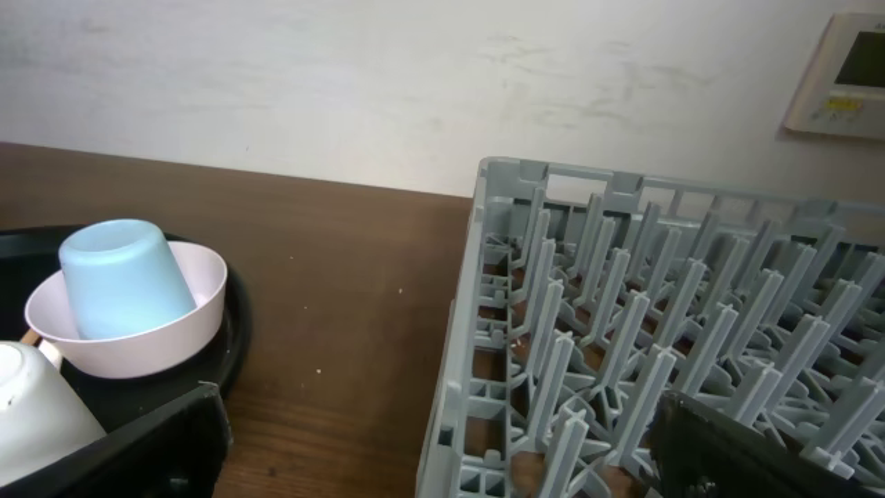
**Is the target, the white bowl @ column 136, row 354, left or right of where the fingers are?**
Left.

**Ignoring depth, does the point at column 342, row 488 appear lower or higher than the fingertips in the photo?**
Lower.

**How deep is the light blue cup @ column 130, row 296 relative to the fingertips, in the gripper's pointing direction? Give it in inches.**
6.8 in.

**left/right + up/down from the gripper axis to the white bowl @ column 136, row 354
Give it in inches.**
Left 7.6 in; down 4.2 in.

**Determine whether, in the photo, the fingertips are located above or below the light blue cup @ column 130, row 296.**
Below.

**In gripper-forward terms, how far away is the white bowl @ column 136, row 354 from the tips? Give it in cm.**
15.4 cm.

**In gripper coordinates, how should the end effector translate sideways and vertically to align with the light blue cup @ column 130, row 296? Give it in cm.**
Left 19.9 cm; down 7.6 cm.

